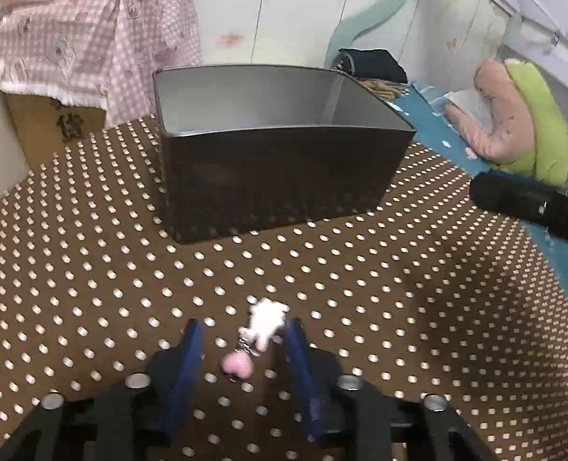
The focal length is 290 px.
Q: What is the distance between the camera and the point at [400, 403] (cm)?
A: It's roughly 6.9 centimetres from the lens.
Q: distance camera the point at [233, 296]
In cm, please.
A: Approximately 14.1 centimetres.
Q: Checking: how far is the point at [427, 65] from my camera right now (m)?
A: Somewhere near 1.407 metres.
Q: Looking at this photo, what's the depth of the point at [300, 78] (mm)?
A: Close to 202 millimetres.
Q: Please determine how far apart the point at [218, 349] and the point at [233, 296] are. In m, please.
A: About 0.029 metres.
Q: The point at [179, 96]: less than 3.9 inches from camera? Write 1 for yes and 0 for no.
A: 0
